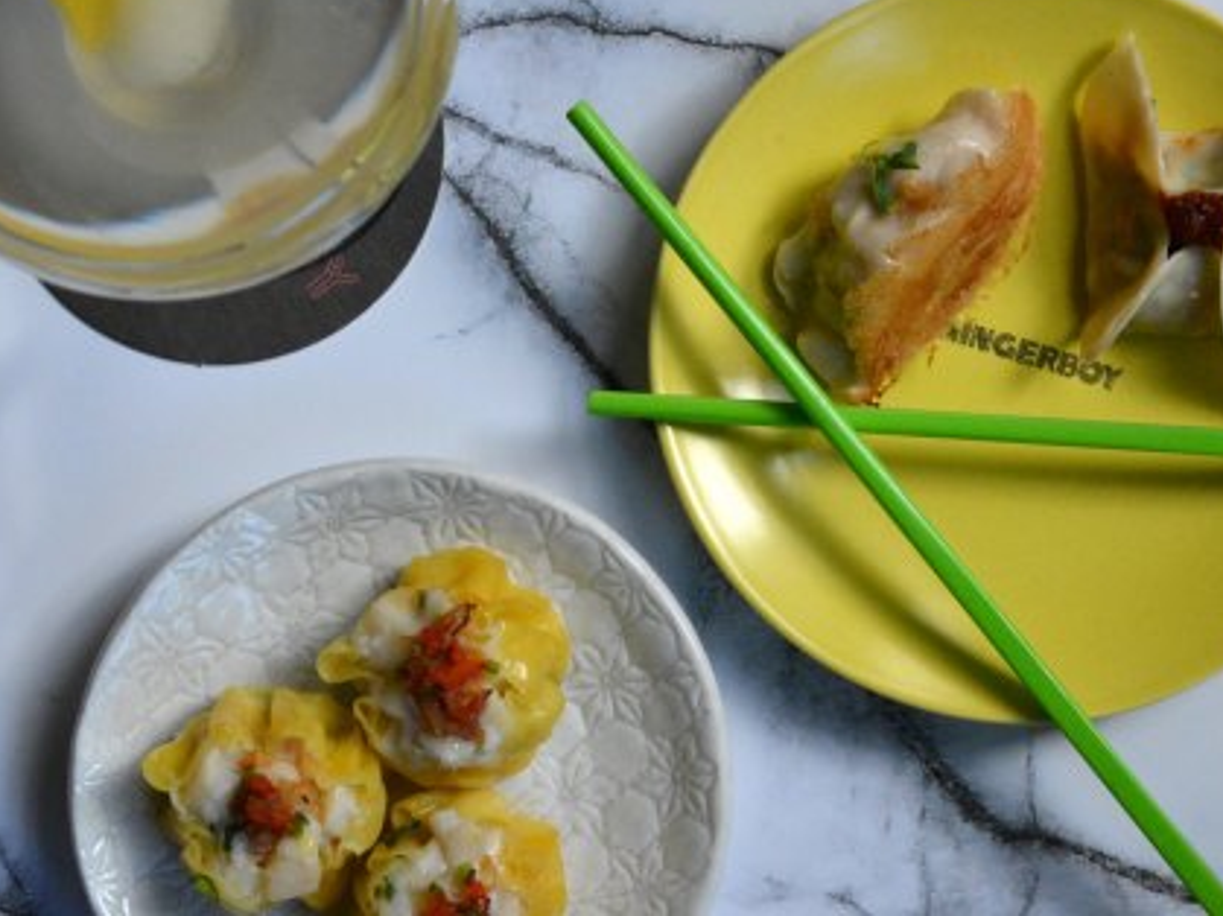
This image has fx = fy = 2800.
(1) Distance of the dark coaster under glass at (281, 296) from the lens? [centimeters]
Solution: The camera is 62.7 cm from the dark coaster under glass at (281, 296).
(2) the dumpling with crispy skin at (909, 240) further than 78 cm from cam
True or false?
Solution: false
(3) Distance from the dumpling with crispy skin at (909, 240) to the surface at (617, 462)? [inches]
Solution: The distance is about 3.3 in.
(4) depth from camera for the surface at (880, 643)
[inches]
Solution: 24.4 in from the camera.
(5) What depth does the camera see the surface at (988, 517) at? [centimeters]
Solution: It's 62.2 cm away.
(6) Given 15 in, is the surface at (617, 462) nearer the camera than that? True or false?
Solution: false
